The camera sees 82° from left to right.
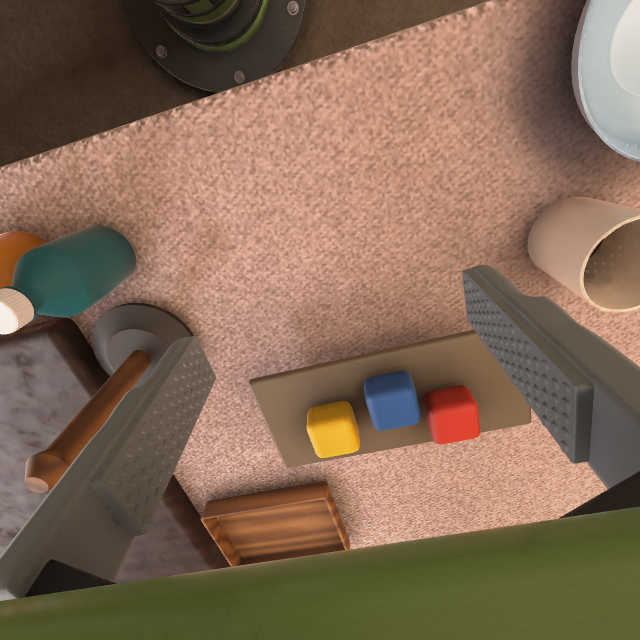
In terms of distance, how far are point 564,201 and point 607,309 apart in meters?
0.106

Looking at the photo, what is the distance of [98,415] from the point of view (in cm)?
31.0

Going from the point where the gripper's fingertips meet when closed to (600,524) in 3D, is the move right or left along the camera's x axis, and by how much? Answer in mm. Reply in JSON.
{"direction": "right", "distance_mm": 27}

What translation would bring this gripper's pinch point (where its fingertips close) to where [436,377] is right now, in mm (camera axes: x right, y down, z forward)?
(105, 50, 199)

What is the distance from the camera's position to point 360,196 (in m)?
0.340

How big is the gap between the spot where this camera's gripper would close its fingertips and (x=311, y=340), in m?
0.265

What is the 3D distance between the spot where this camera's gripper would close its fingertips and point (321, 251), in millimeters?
229

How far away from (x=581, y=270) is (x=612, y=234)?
0.341 ft

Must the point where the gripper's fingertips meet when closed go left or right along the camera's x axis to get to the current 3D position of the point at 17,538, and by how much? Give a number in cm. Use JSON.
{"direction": "left", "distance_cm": 6.7}

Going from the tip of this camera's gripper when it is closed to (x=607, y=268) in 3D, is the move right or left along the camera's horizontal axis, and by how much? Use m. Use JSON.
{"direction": "right", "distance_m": 0.255}

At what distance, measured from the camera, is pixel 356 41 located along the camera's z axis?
88.7 centimetres

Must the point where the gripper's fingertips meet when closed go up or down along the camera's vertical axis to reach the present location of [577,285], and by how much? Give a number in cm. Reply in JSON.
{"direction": "up", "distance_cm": 3.0}

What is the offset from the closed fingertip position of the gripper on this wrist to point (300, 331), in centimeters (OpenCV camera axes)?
(-2.5, 0.9, 25.9)

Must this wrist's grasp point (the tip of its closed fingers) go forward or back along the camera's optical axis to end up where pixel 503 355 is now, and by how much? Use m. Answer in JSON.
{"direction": "back", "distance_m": 0.036}

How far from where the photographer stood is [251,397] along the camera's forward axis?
0.448 m

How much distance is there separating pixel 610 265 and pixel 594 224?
82 millimetres

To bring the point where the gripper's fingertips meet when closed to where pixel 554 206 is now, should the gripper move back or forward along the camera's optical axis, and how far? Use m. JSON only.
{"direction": "forward", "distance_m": 0.186}

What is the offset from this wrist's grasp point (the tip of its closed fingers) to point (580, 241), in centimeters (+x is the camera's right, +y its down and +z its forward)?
(19.3, -6.3, 13.3)

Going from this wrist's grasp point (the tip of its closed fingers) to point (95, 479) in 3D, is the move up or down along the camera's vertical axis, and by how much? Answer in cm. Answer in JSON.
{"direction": "down", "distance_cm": 3.4}

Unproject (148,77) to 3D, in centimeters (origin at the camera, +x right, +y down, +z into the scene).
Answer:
(-43.1, -60.9, 92.9)
